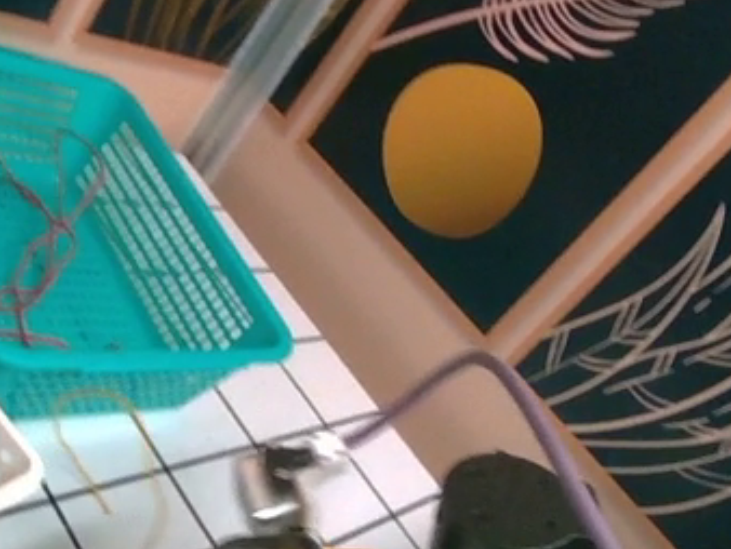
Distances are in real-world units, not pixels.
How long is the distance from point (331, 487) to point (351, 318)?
0.270 metres

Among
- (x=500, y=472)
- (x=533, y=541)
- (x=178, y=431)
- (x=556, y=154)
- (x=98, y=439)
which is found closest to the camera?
(x=533, y=541)

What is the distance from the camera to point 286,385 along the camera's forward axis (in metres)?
0.792

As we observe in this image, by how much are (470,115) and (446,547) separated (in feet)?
1.973

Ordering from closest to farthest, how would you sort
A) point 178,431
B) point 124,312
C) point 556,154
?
point 178,431 → point 124,312 → point 556,154

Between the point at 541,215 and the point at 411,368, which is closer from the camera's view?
the point at 541,215

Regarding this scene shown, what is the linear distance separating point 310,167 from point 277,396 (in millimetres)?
316

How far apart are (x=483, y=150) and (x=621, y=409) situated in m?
0.284

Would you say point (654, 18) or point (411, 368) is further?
point (411, 368)

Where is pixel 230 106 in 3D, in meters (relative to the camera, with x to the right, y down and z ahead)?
(-0.161, -0.200, 1.014)

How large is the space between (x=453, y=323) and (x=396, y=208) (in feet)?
0.451

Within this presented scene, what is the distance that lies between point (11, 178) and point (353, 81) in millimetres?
386

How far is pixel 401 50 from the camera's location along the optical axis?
916 mm

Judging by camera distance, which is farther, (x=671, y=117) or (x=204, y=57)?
(x=204, y=57)

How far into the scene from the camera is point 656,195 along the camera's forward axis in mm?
781

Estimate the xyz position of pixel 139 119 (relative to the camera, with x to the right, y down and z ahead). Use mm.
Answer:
(-205, -140, 766)

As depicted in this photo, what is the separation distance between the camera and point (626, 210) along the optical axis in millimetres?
796

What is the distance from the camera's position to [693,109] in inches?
29.98

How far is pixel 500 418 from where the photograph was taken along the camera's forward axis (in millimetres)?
865

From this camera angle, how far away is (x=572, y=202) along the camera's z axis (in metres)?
0.822

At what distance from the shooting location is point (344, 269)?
37.82 inches

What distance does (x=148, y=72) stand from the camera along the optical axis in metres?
0.908

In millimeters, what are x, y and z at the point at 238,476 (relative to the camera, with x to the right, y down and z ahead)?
(-66, 106, 443)
